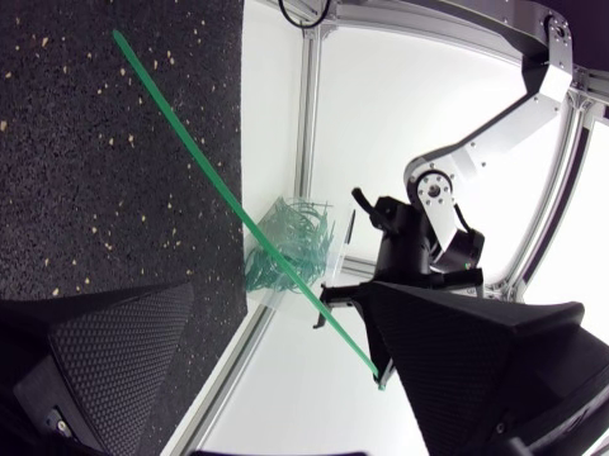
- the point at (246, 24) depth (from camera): 0.334 m
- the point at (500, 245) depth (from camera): 0.763 m
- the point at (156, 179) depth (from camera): 0.244 m
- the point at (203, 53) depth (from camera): 0.253 m
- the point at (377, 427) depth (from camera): 0.508 m
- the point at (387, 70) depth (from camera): 0.618 m
